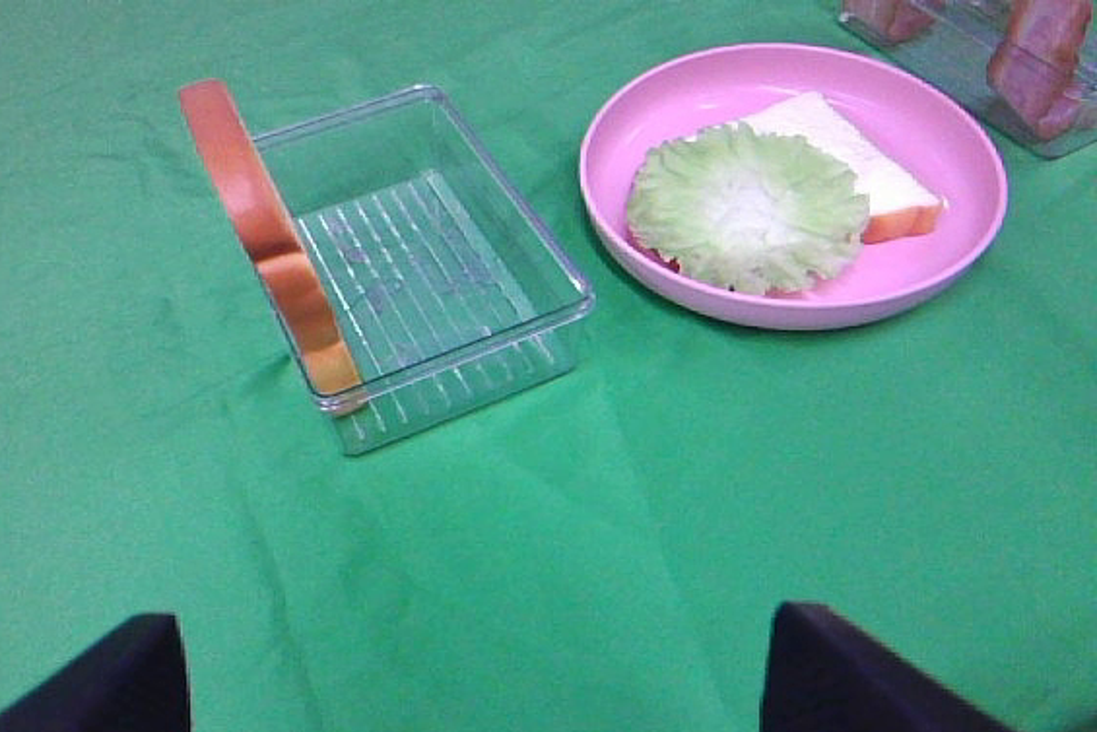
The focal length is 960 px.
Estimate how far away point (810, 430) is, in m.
0.430
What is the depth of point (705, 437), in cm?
43.1
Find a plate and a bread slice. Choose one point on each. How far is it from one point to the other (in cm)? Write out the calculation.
Plate: pixel (694, 92), depth ≈ 56.0 cm
Bread slice: pixel (905, 208), depth ≈ 48.3 cm
Gap in the image plane ≈ 12.2 cm
Depth gap = 56.0 - 48.3 = 7.7 cm
Distance = √(gap in the image plane² + depth gap²) = √(12.2² + 7.7²) = 14.4 cm
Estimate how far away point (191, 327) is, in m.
0.495
